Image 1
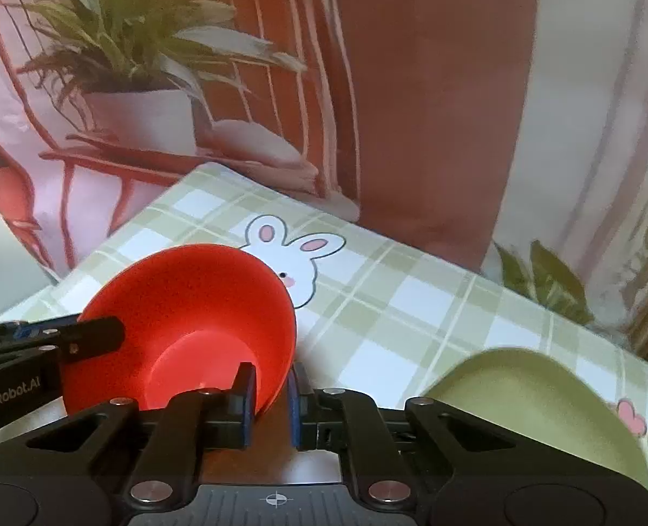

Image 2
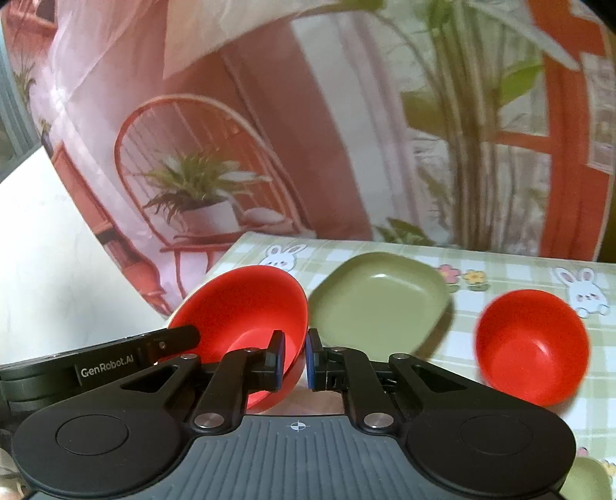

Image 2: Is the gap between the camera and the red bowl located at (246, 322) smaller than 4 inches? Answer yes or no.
no
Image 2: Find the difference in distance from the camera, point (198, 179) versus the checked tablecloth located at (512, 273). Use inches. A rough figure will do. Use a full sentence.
The extra depth of point (198, 179) over the checked tablecloth located at (512, 273) is 9 inches.
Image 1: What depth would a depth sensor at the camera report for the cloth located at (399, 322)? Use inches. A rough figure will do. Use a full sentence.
The cloth located at (399, 322) has a depth from the camera of 9 inches.
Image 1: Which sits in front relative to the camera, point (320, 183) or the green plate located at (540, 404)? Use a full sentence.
Of point (320, 183) and the green plate located at (540, 404), the shallower in depth is the green plate located at (540, 404).
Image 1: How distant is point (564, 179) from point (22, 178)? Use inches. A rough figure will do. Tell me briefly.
Point (22, 178) and point (564, 179) are 28 inches apart.
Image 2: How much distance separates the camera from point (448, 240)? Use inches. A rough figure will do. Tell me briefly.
From the lens, point (448, 240) is about 16 inches away.
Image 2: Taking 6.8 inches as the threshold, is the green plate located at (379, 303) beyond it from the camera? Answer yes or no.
yes
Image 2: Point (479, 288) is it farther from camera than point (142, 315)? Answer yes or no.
no
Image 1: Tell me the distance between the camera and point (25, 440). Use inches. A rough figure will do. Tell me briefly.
The camera's distance to point (25, 440) comes out to 2 inches.
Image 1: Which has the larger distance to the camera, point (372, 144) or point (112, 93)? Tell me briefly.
For point (372, 144) versus point (112, 93), the deeper object is point (112, 93).
